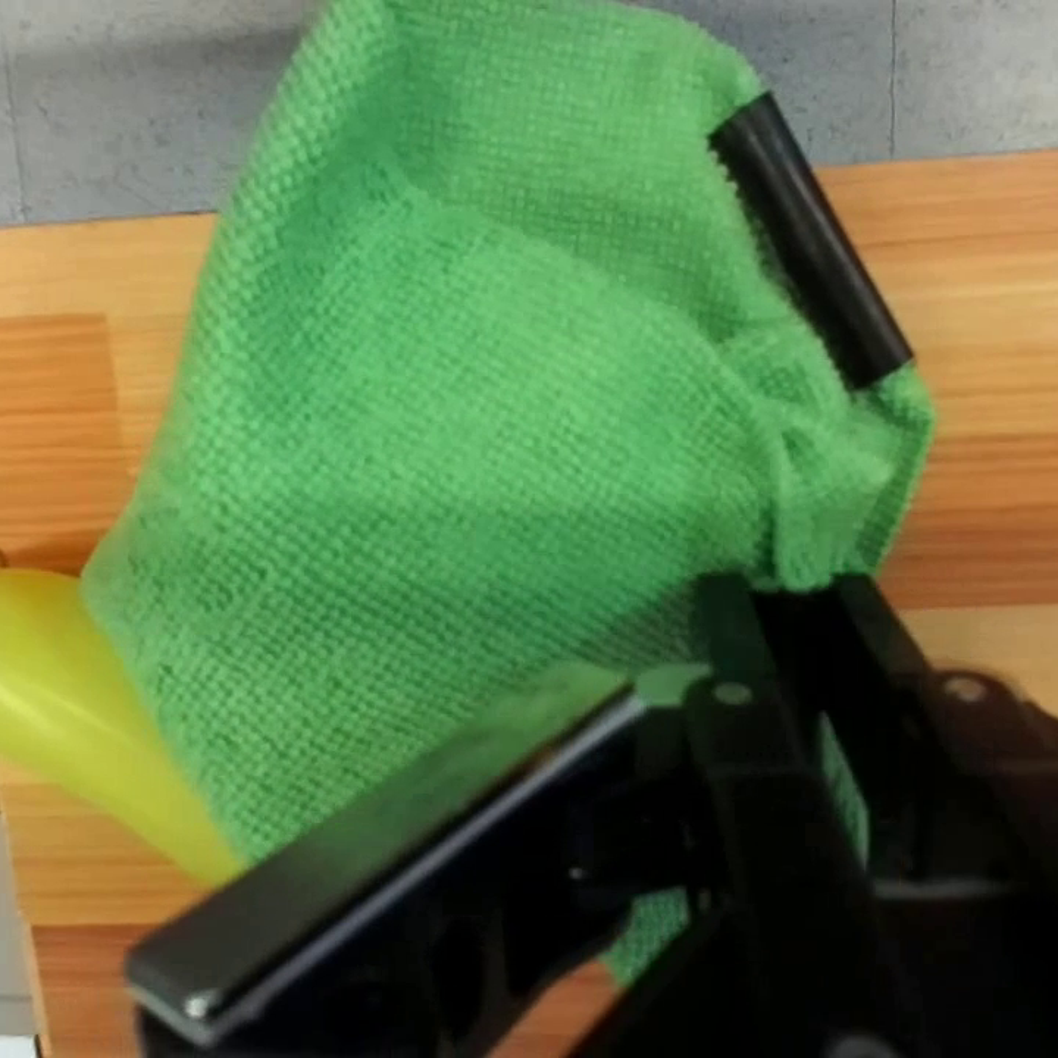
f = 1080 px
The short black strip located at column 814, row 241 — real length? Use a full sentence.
The true length of the short black strip located at column 814, row 241, not its pixel size, is 4.7 cm.

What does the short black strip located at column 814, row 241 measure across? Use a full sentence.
A grasp on the short black strip located at column 814, row 241 requires a jaw opening of about 1.2 cm.

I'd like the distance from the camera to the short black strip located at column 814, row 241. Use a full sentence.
The short black strip located at column 814, row 241 is at a depth of 16.7 cm.

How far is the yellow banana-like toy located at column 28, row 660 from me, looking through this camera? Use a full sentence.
The camera sees the yellow banana-like toy located at column 28, row 660 at a depth of 18.7 cm.

